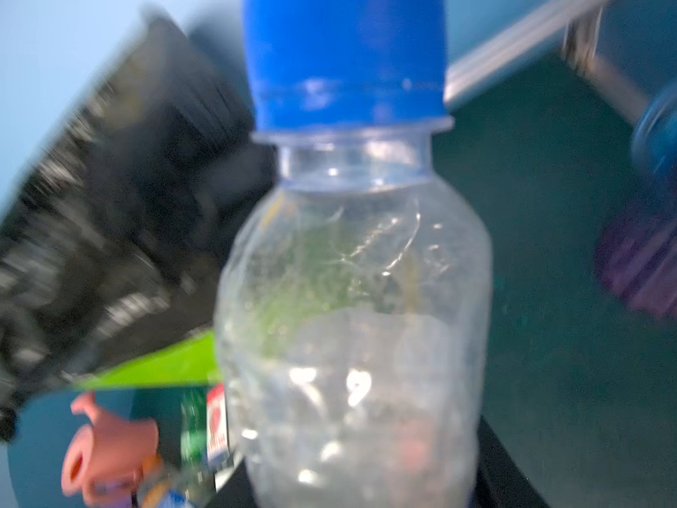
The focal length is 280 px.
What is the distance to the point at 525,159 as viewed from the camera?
0.394m

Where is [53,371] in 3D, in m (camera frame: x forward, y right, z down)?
(0.245, -0.214, 0.082)

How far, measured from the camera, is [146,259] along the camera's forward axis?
19.6 cm

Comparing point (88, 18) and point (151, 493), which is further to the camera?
point (151, 493)

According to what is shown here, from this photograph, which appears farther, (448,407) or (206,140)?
(206,140)

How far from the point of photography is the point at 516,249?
0.367 m

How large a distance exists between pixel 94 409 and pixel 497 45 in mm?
989

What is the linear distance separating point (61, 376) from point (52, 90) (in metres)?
0.402

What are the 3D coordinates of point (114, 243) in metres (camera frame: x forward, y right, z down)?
(0.180, -0.130, -0.006)

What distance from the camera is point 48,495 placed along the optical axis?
0.663 metres

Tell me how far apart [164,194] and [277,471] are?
0.177 meters

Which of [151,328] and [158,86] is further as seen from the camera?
[151,328]

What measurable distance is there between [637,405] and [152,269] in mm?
436

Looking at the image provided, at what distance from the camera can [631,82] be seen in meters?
0.346

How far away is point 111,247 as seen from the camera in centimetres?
18.0

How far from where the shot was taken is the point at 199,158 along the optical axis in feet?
0.725

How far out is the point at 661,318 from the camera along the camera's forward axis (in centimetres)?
26.6

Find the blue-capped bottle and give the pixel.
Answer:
(352, 308)
